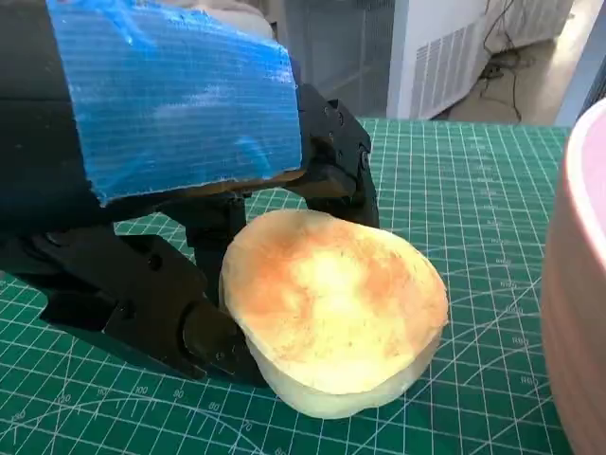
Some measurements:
How far is the surface at 442,368 from me, looking through this camera in mm? No need to be exact.
Answer: 148
camera to the surface at 404,113 distance pls
Use mm. No need to be exact.
Answer: 1477
What's the depth of the surface at 403,19 in this frame in mm? No need to be exact.
Answer: 1266
Which of the surface at 449,43 and the surface at 400,434 is at the greater distance from the camera?
Answer: surface at 449,43
Range to the surface at 326,435 in mm? No need to be exact.
Answer: 131
How far into the scene is the surface at 464,403, counting from the camera in mm? No need to be exact.
Answer: 137
